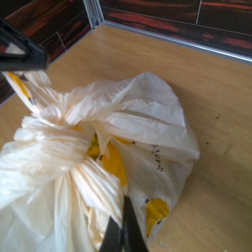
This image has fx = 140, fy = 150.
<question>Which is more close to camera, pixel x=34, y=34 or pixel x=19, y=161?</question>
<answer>pixel x=19, y=161</answer>
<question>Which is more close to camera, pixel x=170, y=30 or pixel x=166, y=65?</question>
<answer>pixel x=166, y=65</answer>
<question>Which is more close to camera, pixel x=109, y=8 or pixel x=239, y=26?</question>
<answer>pixel x=239, y=26</answer>
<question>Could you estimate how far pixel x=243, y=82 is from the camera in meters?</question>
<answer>~0.363 meters</answer>
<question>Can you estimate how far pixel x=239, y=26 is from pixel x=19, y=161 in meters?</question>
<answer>~0.537 meters</answer>
